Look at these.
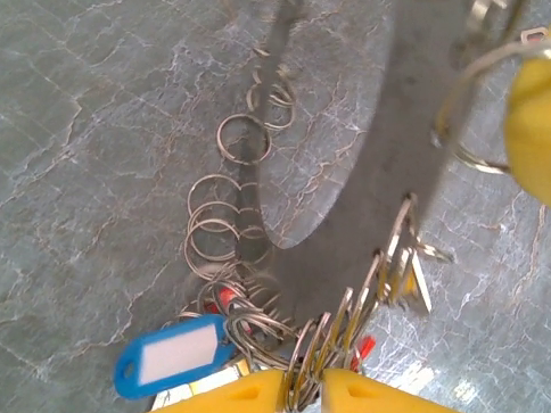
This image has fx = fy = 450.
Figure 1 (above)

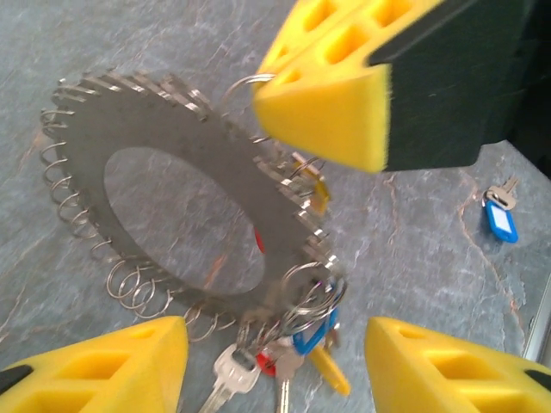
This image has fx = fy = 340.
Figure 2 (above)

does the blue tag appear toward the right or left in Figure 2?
right
